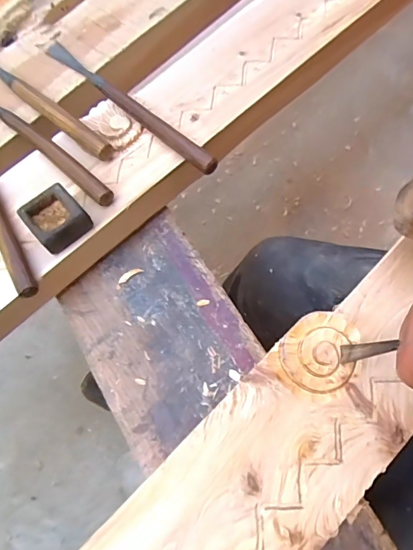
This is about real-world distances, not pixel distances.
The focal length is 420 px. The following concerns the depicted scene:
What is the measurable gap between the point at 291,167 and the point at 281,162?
30 mm

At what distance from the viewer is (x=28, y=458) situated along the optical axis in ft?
2.85

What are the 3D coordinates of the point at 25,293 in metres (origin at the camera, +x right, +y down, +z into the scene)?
(-0.155, 0.015, 0.357)

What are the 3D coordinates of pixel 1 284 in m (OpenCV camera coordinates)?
(-0.184, 0.009, 0.375)

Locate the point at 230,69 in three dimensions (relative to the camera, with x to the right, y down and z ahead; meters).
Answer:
(0.026, -0.223, 0.451)

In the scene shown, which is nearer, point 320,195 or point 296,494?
point 296,494

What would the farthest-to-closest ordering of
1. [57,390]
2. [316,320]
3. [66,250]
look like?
[57,390]
[66,250]
[316,320]

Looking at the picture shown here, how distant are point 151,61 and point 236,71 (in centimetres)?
12.6

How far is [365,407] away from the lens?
1.052ft

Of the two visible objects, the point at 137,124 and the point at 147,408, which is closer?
the point at 147,408

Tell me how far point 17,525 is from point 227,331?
2.382ft

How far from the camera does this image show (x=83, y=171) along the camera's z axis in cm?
39.7

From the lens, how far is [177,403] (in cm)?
37.8

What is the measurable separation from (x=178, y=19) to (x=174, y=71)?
10.4 centimetres

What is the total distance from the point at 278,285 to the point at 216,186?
0.63 metres

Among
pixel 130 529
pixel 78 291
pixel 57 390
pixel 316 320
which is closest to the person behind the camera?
pixel 130 529

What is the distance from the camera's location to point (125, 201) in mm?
400

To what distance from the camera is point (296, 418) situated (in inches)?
12.53

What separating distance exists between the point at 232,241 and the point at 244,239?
3.1 cm

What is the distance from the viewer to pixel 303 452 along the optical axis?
31.0 centimetres

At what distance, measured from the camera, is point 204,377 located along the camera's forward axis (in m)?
0.39

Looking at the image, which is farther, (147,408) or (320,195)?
(320,195)

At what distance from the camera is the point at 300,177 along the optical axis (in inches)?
43.02
